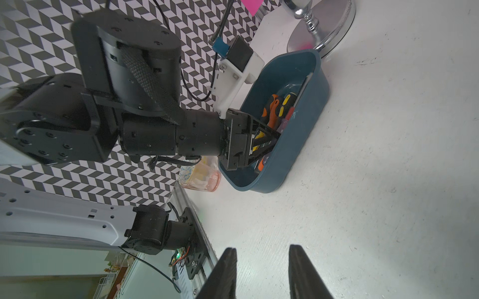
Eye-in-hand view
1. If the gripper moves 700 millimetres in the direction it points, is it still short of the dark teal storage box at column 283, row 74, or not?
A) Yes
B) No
B
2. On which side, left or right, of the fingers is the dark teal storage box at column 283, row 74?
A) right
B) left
A
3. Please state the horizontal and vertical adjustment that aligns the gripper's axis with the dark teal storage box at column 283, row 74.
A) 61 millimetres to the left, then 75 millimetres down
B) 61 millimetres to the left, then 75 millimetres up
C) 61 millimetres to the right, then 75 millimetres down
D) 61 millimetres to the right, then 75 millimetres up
D
